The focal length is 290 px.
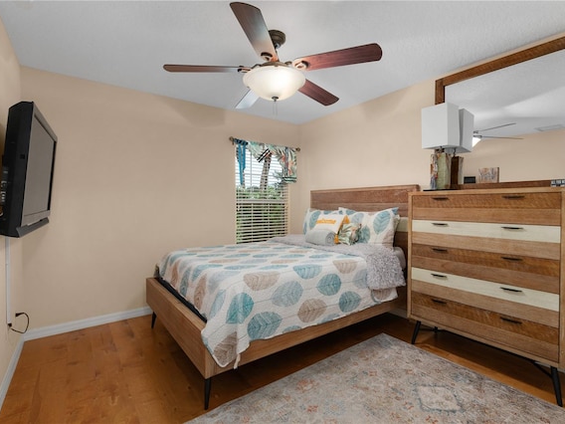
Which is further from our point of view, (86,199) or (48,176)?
(86,199)

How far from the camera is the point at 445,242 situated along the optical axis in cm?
226

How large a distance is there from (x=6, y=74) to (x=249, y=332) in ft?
8.37

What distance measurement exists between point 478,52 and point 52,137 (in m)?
3.45

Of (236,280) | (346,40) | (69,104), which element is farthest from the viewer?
(69,104)

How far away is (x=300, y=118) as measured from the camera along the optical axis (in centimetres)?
430

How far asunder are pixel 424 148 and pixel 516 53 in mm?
967

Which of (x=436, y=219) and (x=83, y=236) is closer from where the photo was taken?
(x=436, y=219)

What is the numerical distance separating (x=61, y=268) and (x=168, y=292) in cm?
125

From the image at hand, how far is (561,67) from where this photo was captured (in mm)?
2058

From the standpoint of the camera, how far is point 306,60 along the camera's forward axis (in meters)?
1.91

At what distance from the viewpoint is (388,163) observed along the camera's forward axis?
10.8 feet

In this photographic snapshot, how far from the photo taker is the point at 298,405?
1732 millimetres

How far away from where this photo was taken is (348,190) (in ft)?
12.1

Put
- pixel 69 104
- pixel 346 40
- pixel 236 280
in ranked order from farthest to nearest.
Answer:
pixel 69 104 → pixel 346 40 → pixel 236 280

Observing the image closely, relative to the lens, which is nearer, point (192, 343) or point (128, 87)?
point (192, 343)

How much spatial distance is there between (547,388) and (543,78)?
2.20 metres

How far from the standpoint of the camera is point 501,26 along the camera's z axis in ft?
6.64

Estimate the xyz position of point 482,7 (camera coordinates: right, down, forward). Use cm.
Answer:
(129, -131, 184)

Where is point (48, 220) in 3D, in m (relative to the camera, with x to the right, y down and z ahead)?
(-2.03, 0.07, 2.65)

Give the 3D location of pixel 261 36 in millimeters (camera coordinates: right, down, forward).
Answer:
(-120, -1011, 1699)

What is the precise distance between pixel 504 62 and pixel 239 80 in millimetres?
2329

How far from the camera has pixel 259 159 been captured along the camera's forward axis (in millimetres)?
4170
